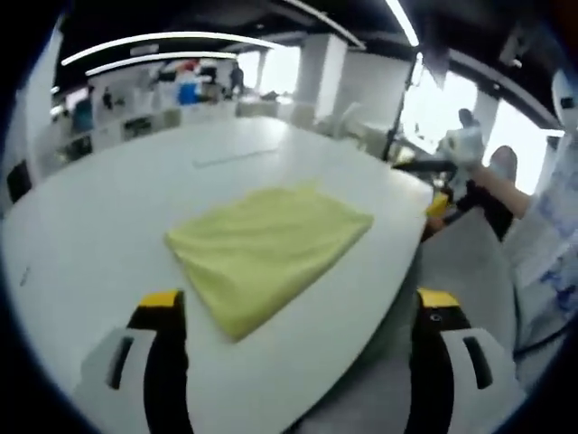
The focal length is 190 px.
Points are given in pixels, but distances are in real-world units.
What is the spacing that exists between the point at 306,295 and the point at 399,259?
0.674 feet

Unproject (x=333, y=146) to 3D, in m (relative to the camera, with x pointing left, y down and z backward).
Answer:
(-0.182, -0.322, -0.888)

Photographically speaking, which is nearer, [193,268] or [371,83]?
[193,268]

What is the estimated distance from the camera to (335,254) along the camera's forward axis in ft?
1.038

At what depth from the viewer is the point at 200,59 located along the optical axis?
392.7cm

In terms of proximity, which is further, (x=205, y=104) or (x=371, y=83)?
(x=371, y=83)

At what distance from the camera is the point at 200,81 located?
360.7 cm

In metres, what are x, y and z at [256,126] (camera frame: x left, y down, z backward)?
(0.228, -0.485, -0.995)

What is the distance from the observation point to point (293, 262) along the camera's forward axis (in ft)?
0.957

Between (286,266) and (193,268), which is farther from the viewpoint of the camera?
(286,266)

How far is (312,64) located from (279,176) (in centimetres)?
463.1

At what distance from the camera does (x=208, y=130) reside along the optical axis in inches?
32.93

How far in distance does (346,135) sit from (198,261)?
2.673m

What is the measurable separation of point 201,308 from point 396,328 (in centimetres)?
27.3

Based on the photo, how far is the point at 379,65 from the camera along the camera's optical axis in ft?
11.865

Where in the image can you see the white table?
[90,226]

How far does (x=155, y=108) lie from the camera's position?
5.207 ft

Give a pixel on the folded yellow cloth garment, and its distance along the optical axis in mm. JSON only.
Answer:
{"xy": [266, 249], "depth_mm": 306}

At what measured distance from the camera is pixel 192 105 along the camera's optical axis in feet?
6.010
